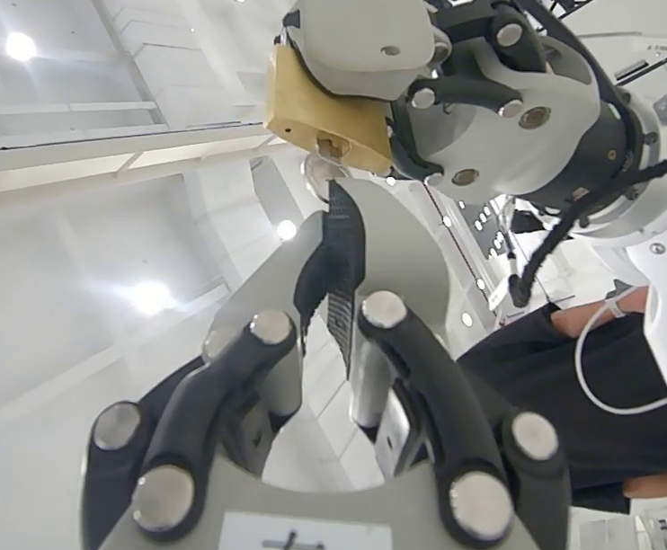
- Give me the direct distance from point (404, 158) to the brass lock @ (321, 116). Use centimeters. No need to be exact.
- approx 5 centimeters
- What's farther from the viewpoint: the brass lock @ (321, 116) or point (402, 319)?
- The brass lock @ (321, 116).
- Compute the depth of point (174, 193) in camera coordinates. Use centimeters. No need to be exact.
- I'd say 376 centimeters.
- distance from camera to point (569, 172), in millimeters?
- I'd say 224 millimeters.
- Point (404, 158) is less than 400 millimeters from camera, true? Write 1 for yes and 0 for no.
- 1
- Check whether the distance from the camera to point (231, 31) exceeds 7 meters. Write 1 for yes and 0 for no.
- 0
